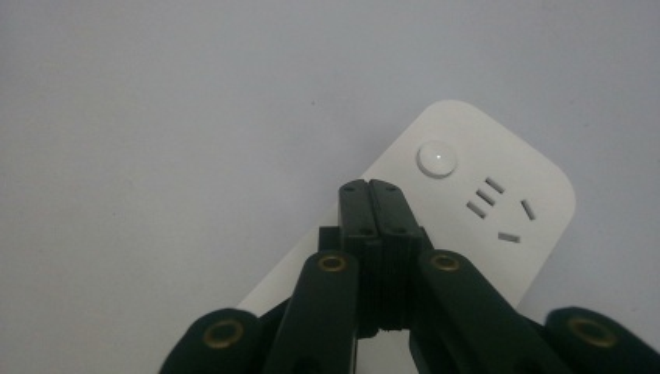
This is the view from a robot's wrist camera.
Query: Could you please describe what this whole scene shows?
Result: A dark gripper with its jaws closed reaches in from the bottom of the view, over a white power strip. The strip has a round button and several socket slots, and it lies diagonally on a plain, pale grey surface.
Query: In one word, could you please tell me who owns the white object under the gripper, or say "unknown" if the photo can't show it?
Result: Unknown
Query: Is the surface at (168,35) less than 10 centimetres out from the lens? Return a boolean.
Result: False
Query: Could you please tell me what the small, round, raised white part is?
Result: A button.
